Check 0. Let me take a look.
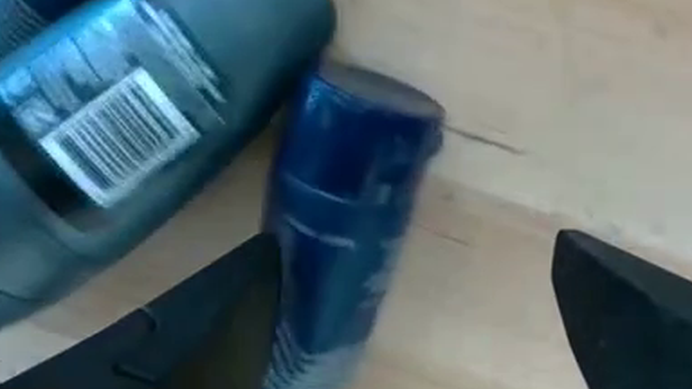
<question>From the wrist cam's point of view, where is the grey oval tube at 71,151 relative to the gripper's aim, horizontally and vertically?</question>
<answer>Just 65 millimetres left and 21 millimetres up.</answer>
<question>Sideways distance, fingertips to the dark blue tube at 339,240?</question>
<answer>Maybe 17 millimetres left.</answer>
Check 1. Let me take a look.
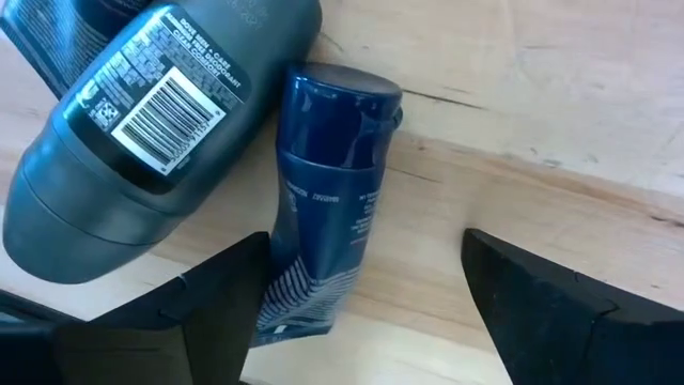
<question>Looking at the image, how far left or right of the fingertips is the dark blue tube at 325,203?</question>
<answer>I'd say 14 millimetres left.</answer>
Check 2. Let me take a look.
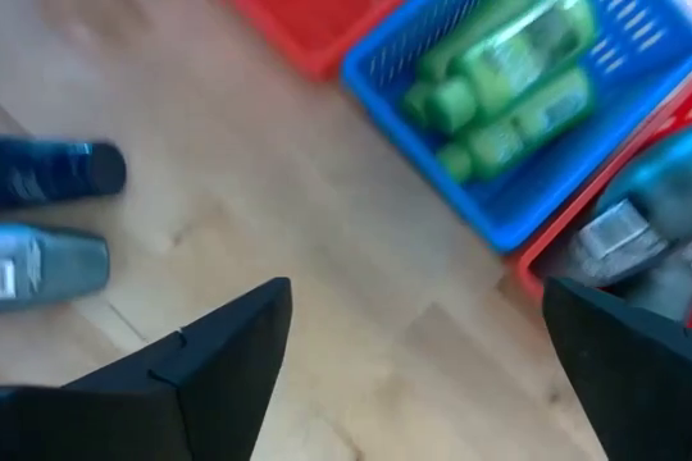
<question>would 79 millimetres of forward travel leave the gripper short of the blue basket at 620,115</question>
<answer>yes</answer>
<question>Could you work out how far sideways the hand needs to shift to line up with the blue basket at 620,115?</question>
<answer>It comes to 108 millimetres right.</answer>
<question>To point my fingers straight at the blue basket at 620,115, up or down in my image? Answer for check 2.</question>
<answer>Up, as the camera sees it.</answer>
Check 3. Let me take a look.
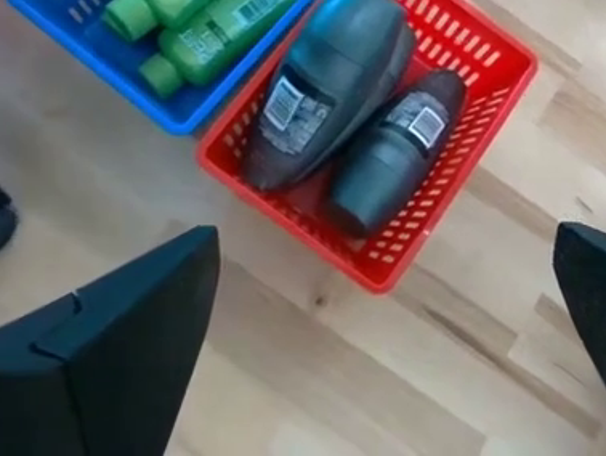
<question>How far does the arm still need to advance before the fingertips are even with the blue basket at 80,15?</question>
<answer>Approximately 204 millimetres.</answer>
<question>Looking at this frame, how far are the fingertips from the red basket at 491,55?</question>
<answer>My estimate: 212 millimetres.</answer>
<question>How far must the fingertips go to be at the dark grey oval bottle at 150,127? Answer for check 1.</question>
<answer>That's about 70 millimetres.</answer>
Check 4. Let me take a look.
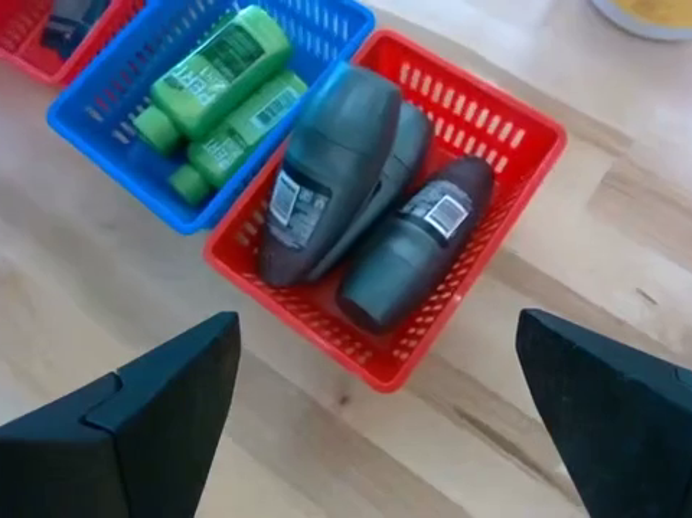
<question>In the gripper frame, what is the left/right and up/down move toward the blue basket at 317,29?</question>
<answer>Shift it 28 millimetres left and 85 millimetres up.</answer>
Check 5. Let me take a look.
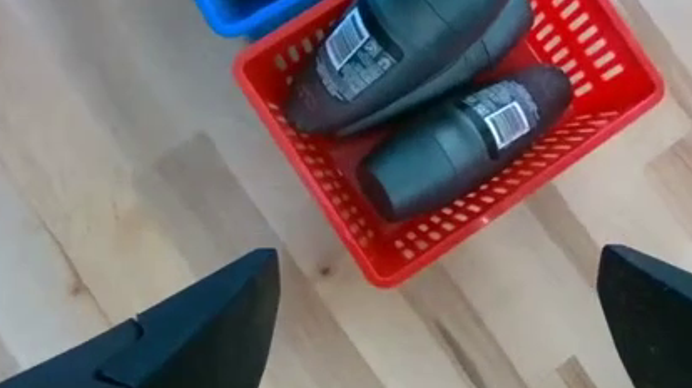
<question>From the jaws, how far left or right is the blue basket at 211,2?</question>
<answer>It's 89 millimetres left.</answer>
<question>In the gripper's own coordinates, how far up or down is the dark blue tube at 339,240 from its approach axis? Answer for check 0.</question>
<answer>The dark blue tube at 339,240 is 6 millimetres up.</answer>
